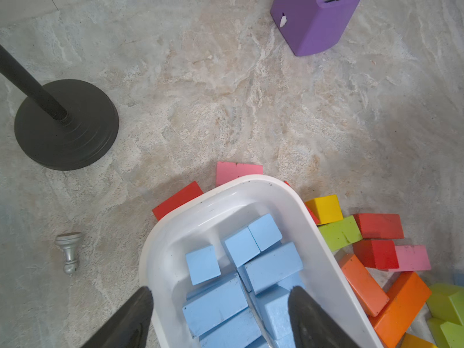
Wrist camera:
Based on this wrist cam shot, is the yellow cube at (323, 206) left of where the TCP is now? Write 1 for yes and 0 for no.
0

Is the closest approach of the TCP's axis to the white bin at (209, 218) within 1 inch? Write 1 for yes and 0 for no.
0

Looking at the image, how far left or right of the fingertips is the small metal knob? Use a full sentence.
To line the gripper up with the small metal knob, it needs to move 6.0 inches left.

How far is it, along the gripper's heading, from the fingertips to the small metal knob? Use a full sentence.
The small metal knob lies ahead of the gripper tips, along the gripper axis, by 3.4 inches.

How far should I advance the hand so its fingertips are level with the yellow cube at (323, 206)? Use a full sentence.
The along-axis distance from the fingertips to the yellow cube at (323, 206) works out to 5.2 inches.

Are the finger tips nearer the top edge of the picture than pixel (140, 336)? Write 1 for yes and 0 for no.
1.

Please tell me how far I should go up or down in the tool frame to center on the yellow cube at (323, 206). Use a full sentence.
The up/down move of the end effector in its own frame that lines it up with the yellow cube at (323, 206) is 1.6 inches down.

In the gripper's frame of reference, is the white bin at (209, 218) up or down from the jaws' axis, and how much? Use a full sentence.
The TCP, moving up or down in the gripper frame to center on the white bin at (209, 218), needs to go 2.1 inches down.

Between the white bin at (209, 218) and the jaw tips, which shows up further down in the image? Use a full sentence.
In the image, the jaw tips appear further down.

